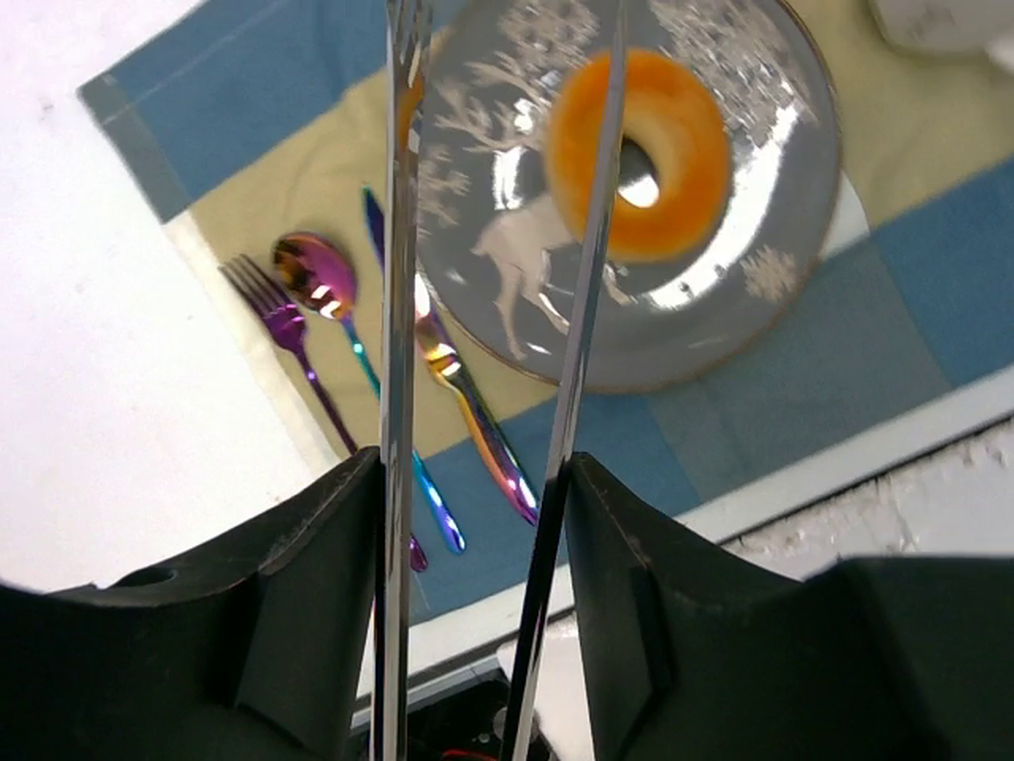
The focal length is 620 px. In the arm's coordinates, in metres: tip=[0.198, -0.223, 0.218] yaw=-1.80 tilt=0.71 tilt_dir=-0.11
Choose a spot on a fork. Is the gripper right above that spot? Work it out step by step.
Fork: pixel (287, 340)
Where the gripper would land: (529, 359)
Error right in the picture ≈ -0.143 m
Error up in the picture ≈ 0.007 m
Picture right, in the arm's axes = (cos(yaw), sin(yaw)) = (cos(-1.80), sin(-1.80)) = (-0.227, -0.974)
Picture up, in the arm's axes = (-sin(yaw), cos(yaw)) = (0.974, -0.227)
Move = error right * picture right + error up * picture up = -0.143 * (-0.227, -0.974) + 0.007 * (0.974, -0.227) = (0.039, 0.138) m
Target = tip + move = (0.198, -0.223) + (0.039, 0.138) = (0.237, -0.085) m
Distance to move = sqrt(0.039^2 + 0.138^2) = 0.143 m
Lined up (within 0.02 m)? 0.143 >= 0.02, so no
